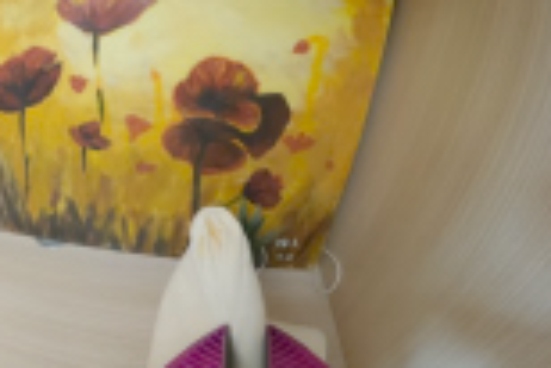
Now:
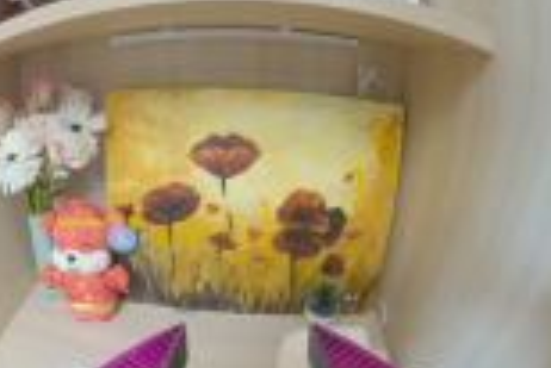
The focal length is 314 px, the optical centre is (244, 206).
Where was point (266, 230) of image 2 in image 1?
[156, 120]
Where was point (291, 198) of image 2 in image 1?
[200, 68]
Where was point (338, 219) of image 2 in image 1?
[276, 113]
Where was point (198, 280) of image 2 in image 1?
[59, 197]
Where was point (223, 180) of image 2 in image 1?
[96, 38]
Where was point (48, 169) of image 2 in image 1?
out of view
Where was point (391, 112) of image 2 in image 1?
out of view
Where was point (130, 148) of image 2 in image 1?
out of view
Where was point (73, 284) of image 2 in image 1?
out of view
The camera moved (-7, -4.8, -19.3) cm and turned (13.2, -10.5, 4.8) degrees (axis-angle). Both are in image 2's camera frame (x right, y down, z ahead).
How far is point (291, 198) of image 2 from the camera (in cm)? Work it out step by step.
Same point in image 1: (200, 68)
Lens distortion: too large to triangulate
Estimated depth ≈ 49.1 cm
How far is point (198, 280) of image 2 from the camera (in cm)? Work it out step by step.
Same point in image 1: (59, 197)
Lens distortion: too large to triangulate
Estimated depth ≈ 54.0 cm
